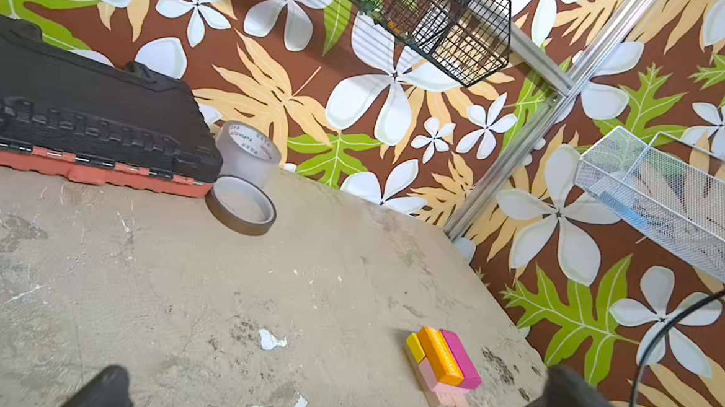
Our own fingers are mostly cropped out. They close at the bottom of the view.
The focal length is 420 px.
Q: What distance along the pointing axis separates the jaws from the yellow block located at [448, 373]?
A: 23.3 cm
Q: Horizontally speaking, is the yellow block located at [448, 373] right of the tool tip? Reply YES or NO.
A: YES
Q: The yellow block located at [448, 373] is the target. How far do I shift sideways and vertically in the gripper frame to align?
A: right 12.2 cm, then down 30.0 cm
